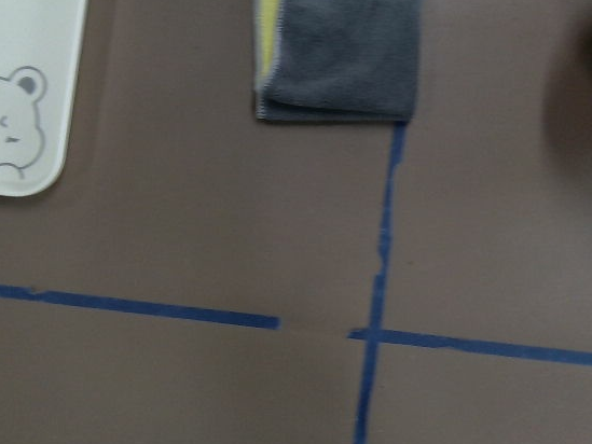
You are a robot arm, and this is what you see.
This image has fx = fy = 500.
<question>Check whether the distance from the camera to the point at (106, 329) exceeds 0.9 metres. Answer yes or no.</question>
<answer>no</answer>
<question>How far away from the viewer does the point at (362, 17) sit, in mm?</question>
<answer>approx. 381 millimetres</answer>
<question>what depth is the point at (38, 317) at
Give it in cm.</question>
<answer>approx. 39.1 centimetres</answer>
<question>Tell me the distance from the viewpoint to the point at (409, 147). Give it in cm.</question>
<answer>approx. 38.7 centimetres</answer>
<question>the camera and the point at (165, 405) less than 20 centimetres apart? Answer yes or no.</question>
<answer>no</answer>
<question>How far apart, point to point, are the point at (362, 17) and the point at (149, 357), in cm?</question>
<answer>approx. 31.0 centimetres</answer>
